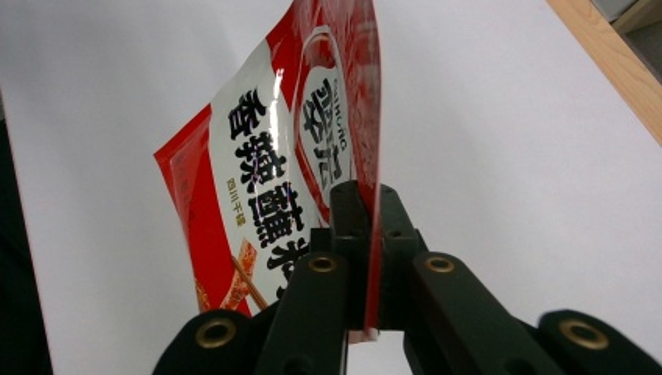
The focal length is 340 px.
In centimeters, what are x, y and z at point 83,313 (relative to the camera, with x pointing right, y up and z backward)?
(-15.0, -7.7, -20.5)

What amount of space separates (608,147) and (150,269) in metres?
0.38

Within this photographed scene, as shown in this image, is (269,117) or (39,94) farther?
(39,94)

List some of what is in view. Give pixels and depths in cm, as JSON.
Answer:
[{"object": "packet", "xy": [266, 157], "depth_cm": 16.8}]

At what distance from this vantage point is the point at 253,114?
0.564 feet

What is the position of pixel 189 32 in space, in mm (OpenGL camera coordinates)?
(-120, 132, -287)

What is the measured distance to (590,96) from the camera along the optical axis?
319 millimetres

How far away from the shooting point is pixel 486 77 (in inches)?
12.24

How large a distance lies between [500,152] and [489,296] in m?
0.26

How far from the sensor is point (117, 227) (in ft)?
0.73

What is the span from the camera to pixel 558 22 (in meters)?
0.35

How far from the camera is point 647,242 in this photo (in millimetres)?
271

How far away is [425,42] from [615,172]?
0.20 meters

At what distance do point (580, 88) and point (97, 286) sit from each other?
428mm

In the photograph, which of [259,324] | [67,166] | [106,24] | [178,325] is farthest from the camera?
[106,24]

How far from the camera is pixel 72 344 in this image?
0.652 feet

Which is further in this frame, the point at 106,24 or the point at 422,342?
the point at 106,24

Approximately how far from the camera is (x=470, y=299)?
6.1cm
